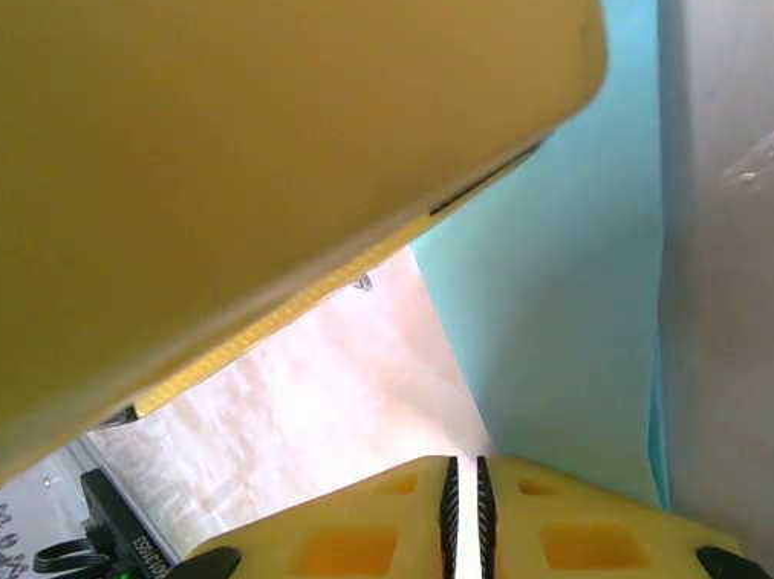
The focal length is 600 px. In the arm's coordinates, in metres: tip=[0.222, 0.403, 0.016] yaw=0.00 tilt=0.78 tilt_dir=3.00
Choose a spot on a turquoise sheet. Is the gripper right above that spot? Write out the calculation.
Turquoise sheet: at (543, 272)
Where the gripper would land: (496, 465)
Offset right in the image ≈ 0.008 m
Offset up in the image ≈ 0.035 m
Image right, in the arm's axes = (cos(yaw), sin(yaw)) = (cos(0.00), sin(0.00)) = (1.000, 0.000)
Image up, in the arm's axes = (-sin(yaw), cos(yaw)) = (0.000, 1.000)
Move = offset right · image right + offset up · image up = 0.008 · (1.000, 0.000) + 0.035 · (0.000, 1.000) = (0.008, 0.035) m
Target = tip + move = (0.222, 0.403) + (0.008, 0.035) = (0.230, 0.438) m
Distance to move = √(0.008² + 0.035²) = 0.036 m
Lined up (within 0.02 m)? 0.036 ≥ 0.02, so no
